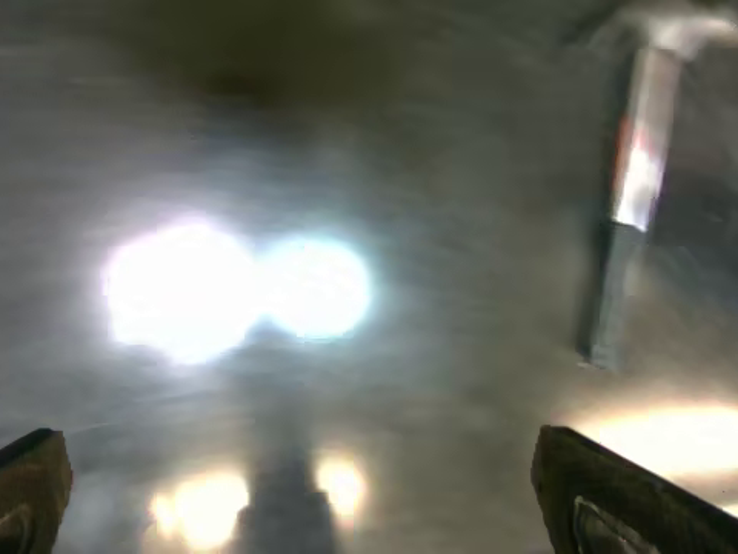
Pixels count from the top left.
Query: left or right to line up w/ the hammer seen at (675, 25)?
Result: Should be right.
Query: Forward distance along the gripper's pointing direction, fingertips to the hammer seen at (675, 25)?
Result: About 18.4 cm, forward only.
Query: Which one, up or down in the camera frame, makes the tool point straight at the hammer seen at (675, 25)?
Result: Camera frame says up.
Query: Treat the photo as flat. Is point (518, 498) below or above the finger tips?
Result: In the photo, point (518, 498) is below the finger tips.
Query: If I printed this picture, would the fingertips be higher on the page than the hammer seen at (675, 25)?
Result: No.
